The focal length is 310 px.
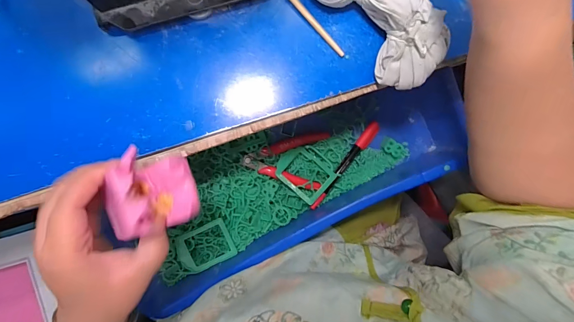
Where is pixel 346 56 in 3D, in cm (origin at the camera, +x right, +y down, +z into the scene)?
(5.2, -9.0, 27.2)

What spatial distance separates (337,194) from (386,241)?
101mm

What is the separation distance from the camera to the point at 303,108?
275 mm

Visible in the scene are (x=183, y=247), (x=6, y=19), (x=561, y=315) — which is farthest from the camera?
(x=183, y=247)

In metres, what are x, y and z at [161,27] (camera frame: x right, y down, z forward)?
(-0.105, -0.112, 0.262)

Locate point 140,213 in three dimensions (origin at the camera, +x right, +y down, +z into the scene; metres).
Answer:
(-0.088, 0.031, 0.188)

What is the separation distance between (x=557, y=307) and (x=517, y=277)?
0.03 m

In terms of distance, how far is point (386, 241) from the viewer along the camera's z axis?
0.44 m

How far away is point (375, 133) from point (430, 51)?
176 mm

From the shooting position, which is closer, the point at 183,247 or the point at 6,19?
the point at 6,19

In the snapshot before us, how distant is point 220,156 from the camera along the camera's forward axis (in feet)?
1.28

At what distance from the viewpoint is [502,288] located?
0.22 metres

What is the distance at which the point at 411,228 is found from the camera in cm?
49.9

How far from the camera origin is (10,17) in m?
0.26

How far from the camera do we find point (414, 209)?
21.62 inches

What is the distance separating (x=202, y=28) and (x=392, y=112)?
0.26m

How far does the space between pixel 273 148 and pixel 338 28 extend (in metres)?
0.17

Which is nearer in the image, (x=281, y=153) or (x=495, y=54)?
(x=495, y=54)

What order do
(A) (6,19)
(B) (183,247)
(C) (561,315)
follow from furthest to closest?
(B) (183,247) > (A) (6,19) > (C) (561,315)

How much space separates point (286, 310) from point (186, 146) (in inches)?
6.48

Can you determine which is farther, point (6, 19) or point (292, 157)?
point (292, 157)

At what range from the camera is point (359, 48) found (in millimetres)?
272

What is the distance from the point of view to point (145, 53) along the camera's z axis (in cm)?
27.5
